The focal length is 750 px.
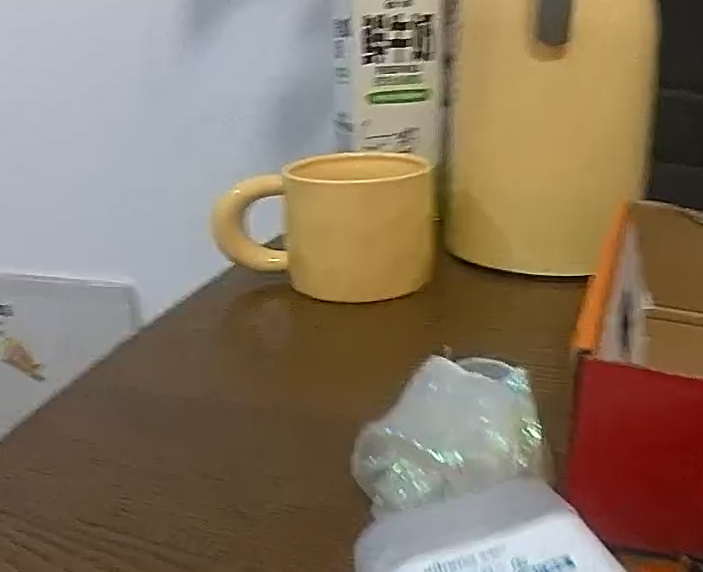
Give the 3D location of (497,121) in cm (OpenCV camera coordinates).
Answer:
(9.1, -10.9, 47.2)

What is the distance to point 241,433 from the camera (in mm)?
325

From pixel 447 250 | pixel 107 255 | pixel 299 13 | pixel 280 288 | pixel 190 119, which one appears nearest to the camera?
pixel 280 288

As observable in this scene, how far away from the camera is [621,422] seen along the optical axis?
212 millimetres

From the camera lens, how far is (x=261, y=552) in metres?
0.250

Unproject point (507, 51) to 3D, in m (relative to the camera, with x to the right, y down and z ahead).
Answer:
(0.092, -0.151, 0.451)

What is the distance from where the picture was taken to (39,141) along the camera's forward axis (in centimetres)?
97.0

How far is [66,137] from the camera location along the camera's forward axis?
3.115 ft

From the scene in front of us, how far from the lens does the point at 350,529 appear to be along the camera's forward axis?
0.260 m

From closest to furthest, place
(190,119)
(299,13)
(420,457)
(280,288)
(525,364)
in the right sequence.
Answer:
1. (420,457)
2. (525,364)
3. (280,288)
4. (299,13)
5. (190,119)

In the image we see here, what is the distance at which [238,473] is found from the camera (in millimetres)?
297

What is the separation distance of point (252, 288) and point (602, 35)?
0.279 m

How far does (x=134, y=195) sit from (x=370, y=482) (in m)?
0.769

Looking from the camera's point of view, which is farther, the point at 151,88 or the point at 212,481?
the point at 151,88

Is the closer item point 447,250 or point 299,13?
point 447,250

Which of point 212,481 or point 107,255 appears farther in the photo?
point 107,255

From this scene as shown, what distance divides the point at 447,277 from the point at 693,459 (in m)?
0.302

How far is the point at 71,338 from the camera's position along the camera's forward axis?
1054mm

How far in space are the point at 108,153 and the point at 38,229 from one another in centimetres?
18.6

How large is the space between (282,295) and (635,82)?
0.270 meters

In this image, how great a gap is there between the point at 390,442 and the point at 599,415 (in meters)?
0.065

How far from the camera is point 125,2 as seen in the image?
0.852 metres

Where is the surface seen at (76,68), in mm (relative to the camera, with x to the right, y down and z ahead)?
(-371, -292, 910)
